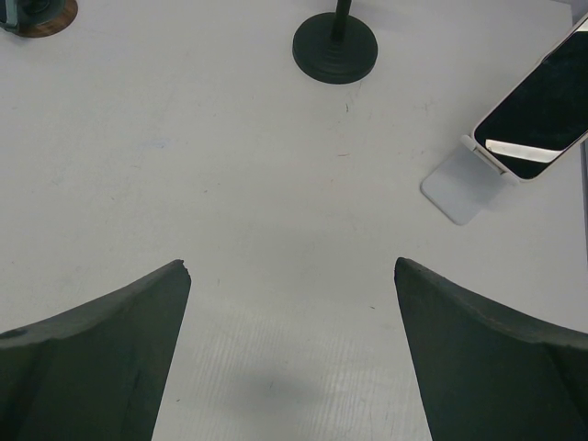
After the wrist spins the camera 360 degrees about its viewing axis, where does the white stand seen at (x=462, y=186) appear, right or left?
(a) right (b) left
(a) right
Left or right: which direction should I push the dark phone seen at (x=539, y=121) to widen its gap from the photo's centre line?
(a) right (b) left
(a) right
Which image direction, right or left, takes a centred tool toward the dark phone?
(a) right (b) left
(a) right
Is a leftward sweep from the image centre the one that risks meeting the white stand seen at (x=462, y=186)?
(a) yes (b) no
(b) no
